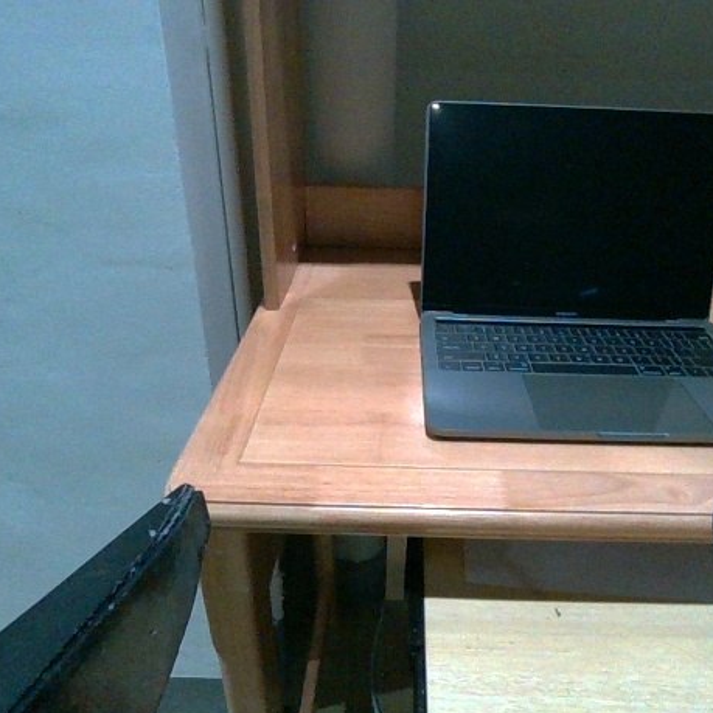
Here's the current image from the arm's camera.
Tool tip moves 400 millimetres along its heading. Still short of the desk leg afterwards? (yes/no) no
Which way must you shift to be aligned with the desk leg: left or right? Left, no doubt.
